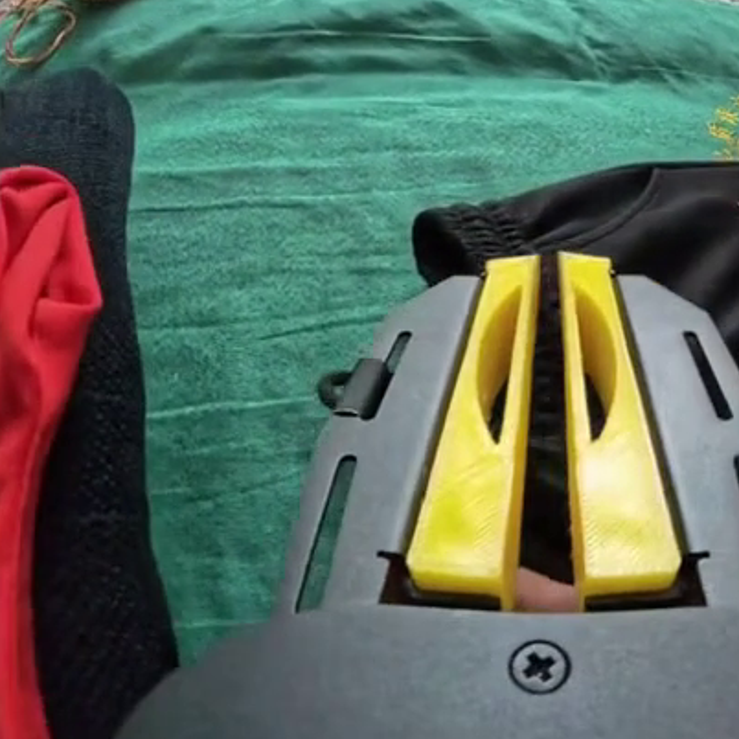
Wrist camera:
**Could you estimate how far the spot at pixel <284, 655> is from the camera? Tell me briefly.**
Looks like 6.0 centimeters.

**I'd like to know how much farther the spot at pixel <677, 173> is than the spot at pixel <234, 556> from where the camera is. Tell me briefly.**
6.3 centimeters more distance.

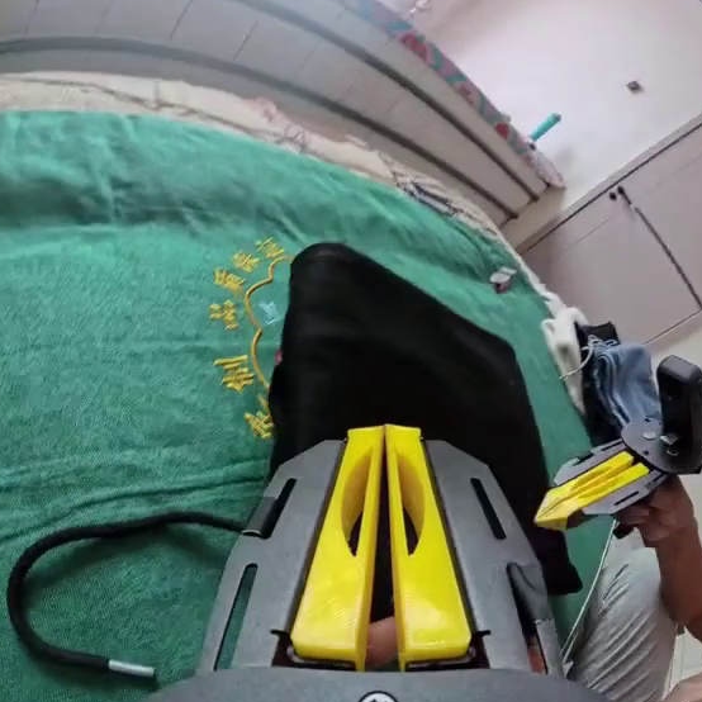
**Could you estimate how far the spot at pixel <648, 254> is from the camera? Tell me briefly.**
Looks like 198.6 centimeters.

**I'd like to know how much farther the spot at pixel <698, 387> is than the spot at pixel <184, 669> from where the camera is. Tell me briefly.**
8.6 centimeters more distance.

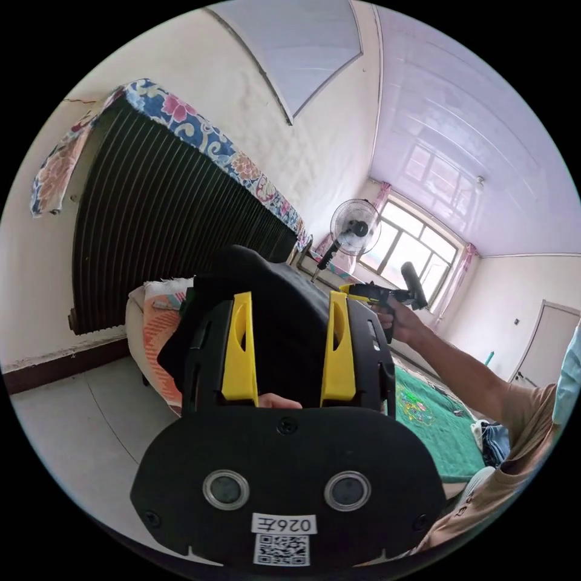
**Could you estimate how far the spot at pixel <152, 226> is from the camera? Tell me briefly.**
Looks like 38.5 centimeters.

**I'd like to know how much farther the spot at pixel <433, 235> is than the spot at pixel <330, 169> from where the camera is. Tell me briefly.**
177.8 centimeters more distance.

